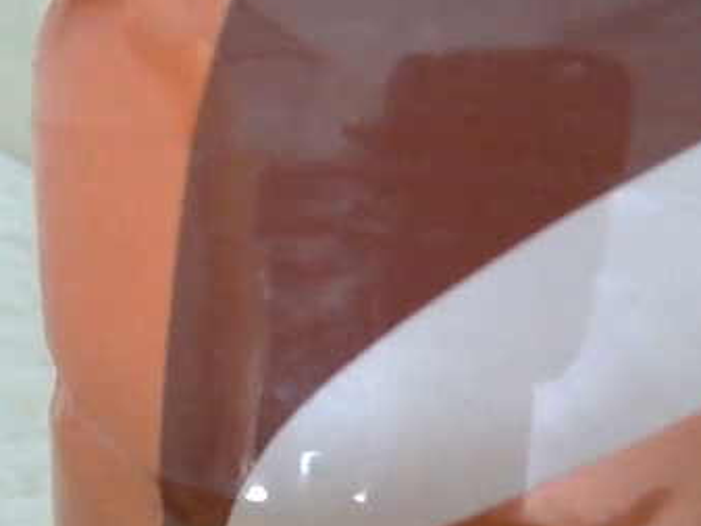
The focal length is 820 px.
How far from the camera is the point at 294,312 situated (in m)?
0.055

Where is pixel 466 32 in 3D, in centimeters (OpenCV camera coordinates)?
(0.8, -1.5, 5.7)

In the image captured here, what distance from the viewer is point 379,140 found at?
0.183 ft

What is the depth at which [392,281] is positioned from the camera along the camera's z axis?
0.179 ft

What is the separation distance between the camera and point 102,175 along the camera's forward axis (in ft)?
0.203

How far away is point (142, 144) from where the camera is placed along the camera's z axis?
6.0 cm

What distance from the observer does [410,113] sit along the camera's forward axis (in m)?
0.056

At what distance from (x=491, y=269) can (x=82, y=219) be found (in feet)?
0.100

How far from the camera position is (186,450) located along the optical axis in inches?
2.20

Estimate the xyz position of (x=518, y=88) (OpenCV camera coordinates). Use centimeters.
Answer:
(1.1, -1.2, 5.6)

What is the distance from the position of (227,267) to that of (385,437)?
16 mm

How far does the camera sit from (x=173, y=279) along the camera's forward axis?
0.058 meters

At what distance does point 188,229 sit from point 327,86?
1.4cm

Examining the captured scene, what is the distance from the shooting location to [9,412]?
16.7 cm

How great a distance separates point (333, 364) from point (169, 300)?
0.013 m

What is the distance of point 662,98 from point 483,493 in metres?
0.030

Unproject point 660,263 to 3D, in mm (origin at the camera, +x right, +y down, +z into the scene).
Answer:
(22, 0, 57)
